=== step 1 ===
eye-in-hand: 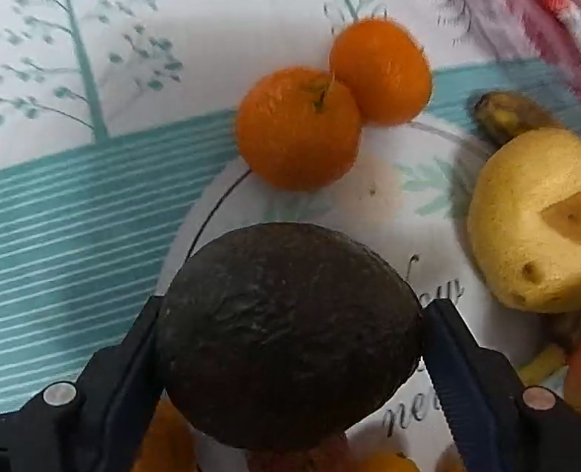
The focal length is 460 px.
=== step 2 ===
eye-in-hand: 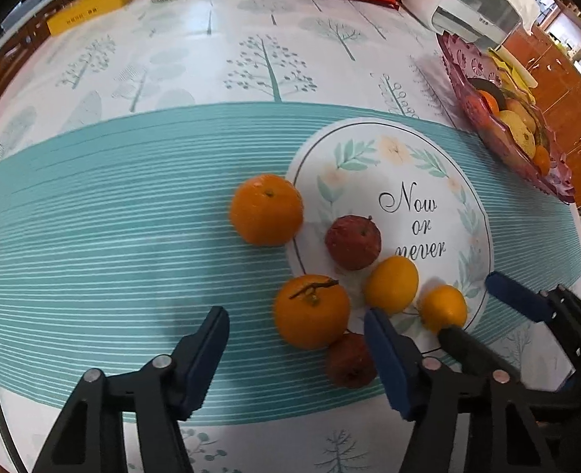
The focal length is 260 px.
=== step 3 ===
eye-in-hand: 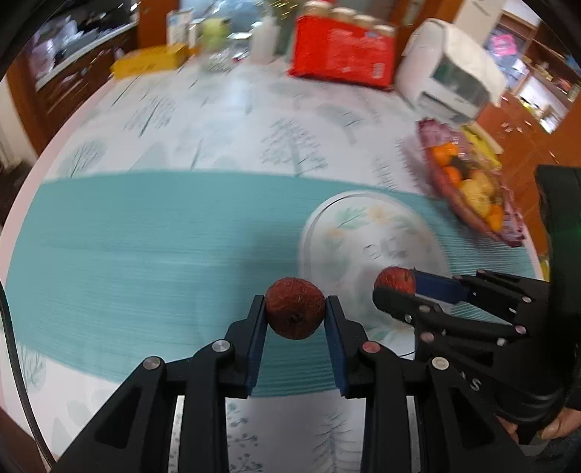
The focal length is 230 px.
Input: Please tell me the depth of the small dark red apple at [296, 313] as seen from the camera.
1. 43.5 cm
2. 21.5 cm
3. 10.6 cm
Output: 3
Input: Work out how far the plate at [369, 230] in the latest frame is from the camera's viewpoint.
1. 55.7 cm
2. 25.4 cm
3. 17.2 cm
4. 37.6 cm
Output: 2
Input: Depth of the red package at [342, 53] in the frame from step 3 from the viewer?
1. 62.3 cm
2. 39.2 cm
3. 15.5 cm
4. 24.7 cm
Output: 2
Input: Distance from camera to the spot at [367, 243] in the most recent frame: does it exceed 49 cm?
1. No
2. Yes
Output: 1
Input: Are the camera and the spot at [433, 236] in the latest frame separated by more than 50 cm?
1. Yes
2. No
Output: 2
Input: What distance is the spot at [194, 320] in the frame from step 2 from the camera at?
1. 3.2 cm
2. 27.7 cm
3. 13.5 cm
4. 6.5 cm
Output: 3
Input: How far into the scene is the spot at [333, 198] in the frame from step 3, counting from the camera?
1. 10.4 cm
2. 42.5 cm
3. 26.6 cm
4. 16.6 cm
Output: 3
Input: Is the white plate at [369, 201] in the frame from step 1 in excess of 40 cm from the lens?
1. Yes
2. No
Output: 2
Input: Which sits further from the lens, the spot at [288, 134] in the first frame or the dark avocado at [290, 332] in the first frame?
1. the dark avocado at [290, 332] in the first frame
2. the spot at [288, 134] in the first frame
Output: 2
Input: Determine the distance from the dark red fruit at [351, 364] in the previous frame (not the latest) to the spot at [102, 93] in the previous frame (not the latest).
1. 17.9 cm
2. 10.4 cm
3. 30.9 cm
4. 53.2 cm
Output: 3
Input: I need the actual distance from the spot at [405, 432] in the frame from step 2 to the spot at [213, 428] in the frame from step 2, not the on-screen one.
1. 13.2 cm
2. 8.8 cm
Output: 1
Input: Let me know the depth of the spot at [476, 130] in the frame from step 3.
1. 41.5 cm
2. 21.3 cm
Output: 1
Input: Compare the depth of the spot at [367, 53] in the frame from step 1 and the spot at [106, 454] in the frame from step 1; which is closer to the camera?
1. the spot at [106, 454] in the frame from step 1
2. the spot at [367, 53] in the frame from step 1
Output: 1
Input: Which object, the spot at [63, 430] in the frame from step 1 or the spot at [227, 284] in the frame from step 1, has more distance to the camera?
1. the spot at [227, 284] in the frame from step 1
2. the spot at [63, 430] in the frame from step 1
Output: 1
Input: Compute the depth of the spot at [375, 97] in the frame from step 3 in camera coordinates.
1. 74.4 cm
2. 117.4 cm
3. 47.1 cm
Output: 3
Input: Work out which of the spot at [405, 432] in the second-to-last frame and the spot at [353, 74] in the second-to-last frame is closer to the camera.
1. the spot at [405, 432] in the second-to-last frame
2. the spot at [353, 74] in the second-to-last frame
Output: 1
